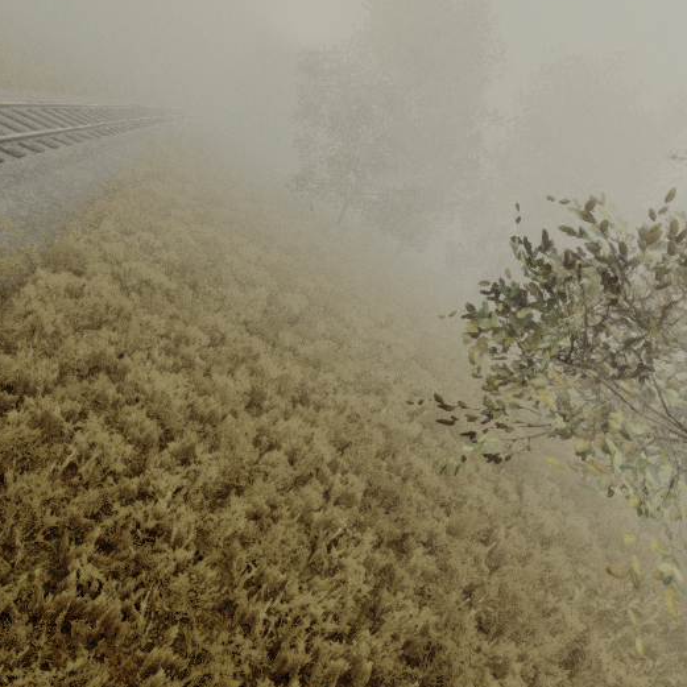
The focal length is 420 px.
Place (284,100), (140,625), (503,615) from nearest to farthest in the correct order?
(140,625), (503,615), (284,100)

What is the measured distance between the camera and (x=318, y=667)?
12.8ft

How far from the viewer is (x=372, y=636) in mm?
4387

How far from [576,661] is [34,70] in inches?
1313

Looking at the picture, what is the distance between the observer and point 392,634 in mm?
4738

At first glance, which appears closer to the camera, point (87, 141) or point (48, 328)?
point (48, 328)

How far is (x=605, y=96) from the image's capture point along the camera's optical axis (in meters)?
28.5

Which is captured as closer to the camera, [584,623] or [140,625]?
[140,625]

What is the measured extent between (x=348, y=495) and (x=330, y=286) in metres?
9.79

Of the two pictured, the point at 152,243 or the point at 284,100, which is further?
the point at 284,100

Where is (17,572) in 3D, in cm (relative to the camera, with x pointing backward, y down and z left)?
(-351, 194, 276)

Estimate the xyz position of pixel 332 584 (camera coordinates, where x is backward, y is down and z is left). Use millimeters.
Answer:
(-4633, 2622, 122)

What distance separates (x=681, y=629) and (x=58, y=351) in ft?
36.8

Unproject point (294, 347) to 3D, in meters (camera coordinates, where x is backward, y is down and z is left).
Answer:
(-10.12, 0.08, 1.19)

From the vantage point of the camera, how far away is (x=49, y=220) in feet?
27.4

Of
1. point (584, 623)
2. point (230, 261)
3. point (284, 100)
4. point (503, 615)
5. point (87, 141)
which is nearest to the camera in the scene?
point (503, 615)

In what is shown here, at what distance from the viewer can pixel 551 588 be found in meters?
7.25

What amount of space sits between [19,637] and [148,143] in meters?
22.2

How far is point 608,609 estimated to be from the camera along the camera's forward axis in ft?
23.4

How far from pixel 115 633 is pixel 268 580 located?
60.4 inches
